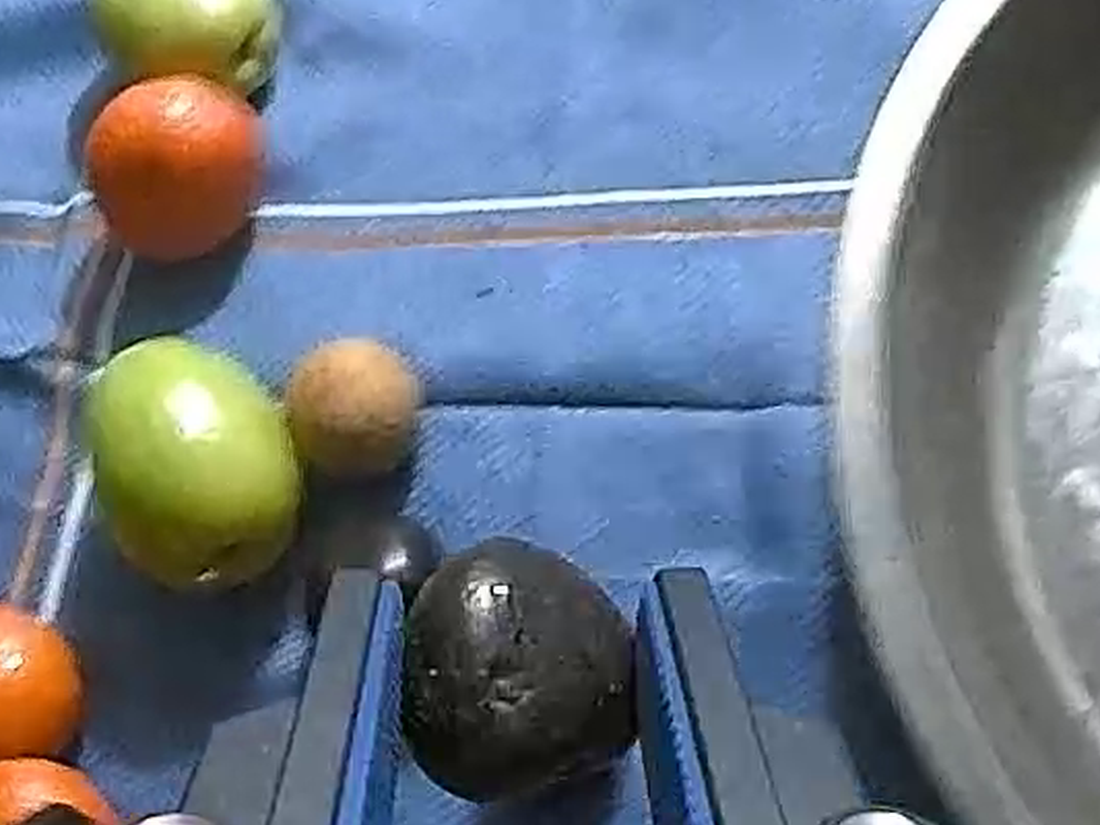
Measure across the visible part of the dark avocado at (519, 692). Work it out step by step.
Real span ≈ 2.5 cm
Edges: (519, 539), (519, 799)
Span in pixels = 799 - 539 = 260 px
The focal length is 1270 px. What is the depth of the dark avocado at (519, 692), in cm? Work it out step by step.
Distance from the camera = focal length · real span / span in pixels = 1270 · 2.5 / 260 = 12.2 cm
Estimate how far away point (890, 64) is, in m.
0.243
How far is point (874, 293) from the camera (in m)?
0.194
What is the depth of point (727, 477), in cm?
21.9
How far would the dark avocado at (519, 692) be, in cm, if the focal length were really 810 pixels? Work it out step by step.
Distance from the camera = focal length · real span / span in pixels = 810 · 2.5 / 260 = 7.8 cm
